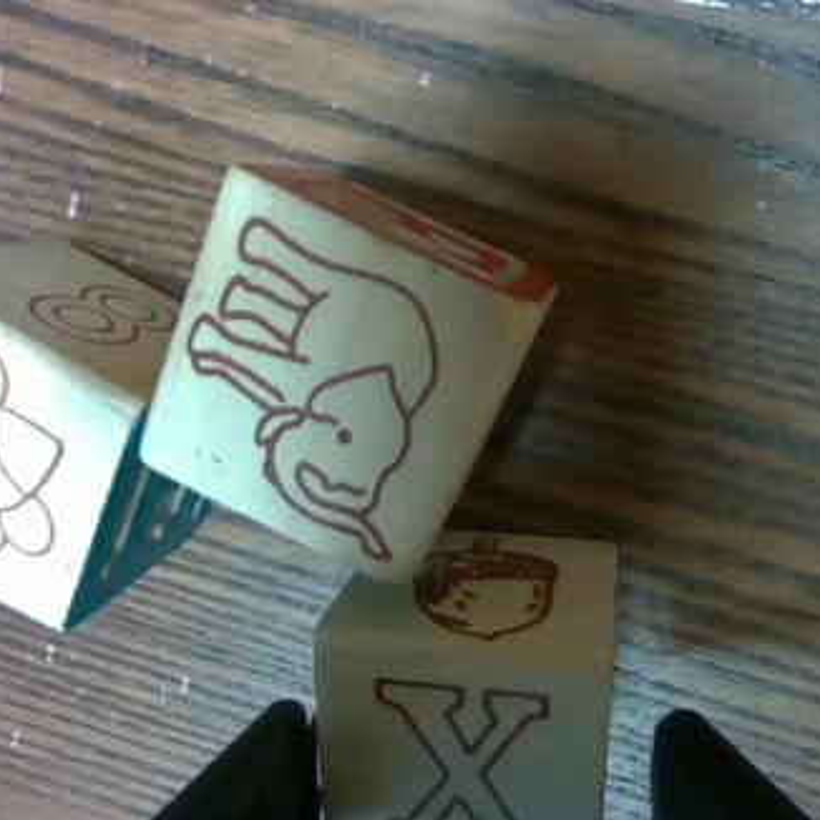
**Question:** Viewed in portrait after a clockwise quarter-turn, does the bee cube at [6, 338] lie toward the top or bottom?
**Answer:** Top

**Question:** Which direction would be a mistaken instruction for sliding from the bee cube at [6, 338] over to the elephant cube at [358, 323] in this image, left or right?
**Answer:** Left

